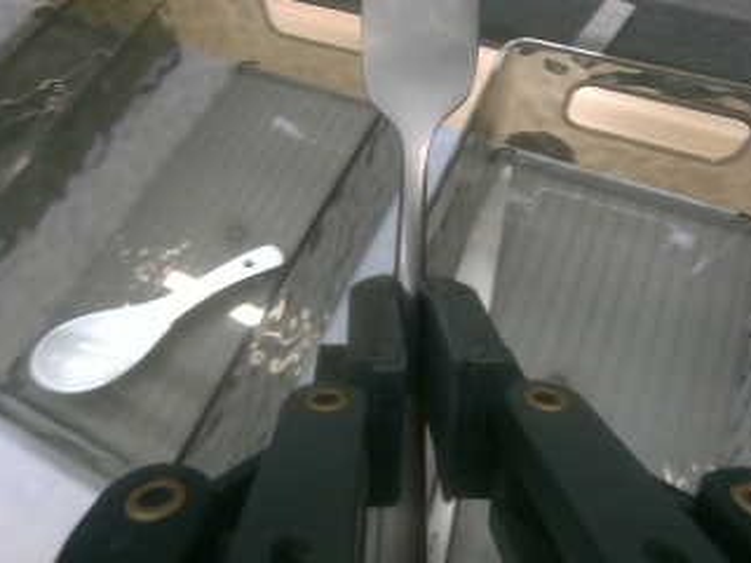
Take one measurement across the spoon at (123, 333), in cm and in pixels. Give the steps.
Actual size: about 13.5 cm
Endpoints: (33, 379), (283, 254)
Size in pixels = sqrt((283 - 33)^2 + (379 - 254)^2) = 280 px
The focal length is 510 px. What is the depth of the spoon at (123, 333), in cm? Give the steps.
Distance = focal length * actual size / size in pixels = 510 * 13.5 / 280 = 24.6 cm
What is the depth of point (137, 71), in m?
0.358
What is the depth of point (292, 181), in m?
0.312
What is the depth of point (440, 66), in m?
0.093
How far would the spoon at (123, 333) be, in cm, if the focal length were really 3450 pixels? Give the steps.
Distance = focal length * actual size / size in pixels = 3450 * 13.5 / 280 = 166.3 cm
